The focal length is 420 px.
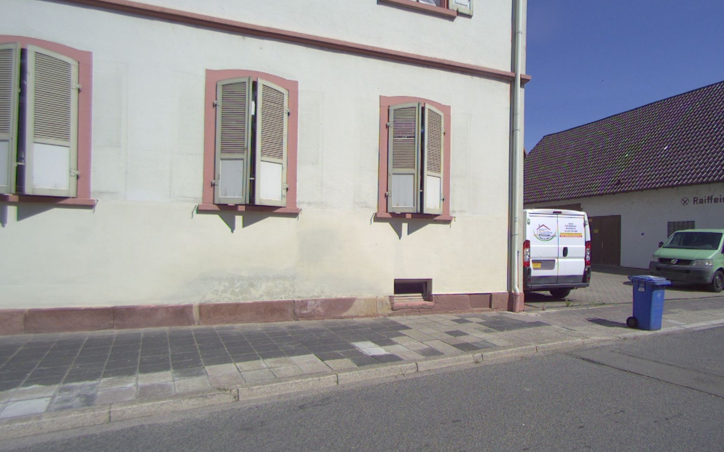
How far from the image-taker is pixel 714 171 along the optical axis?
16543 mm

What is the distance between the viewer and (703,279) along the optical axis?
1256 centimetres

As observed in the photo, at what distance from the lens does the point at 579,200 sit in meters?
23.8

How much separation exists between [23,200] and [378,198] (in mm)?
5051

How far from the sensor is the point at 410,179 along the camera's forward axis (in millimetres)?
7325

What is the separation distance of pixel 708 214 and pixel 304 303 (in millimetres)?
18995

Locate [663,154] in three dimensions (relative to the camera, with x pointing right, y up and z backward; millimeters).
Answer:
(14928, 3409, -20080)

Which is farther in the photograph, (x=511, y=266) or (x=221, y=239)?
(x=511, y=266)

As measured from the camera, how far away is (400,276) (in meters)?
7.61

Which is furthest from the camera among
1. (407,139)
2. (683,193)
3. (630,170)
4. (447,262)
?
(630,170)

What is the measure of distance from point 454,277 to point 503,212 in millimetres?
1665

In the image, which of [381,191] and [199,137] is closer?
[199,137]

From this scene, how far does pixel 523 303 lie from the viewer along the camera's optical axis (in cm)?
872

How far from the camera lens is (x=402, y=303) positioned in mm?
7462

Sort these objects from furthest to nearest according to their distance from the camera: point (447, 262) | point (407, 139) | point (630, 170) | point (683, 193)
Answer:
point (630, 170) → point (683, 193) → point (447, 262) → point (407, 139)

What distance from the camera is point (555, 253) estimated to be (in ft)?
32.6

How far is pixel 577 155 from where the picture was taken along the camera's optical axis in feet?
86.8

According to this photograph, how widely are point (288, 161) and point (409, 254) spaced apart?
8.60ft

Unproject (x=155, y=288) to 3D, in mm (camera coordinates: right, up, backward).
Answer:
(-3030, -889, -6302)

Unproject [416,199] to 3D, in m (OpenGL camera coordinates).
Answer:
(0.96, 0.44, -7.30)

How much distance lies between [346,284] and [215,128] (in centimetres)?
316

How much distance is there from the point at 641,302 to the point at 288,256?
6.29 meters

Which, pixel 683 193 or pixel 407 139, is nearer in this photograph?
pixel 407 139
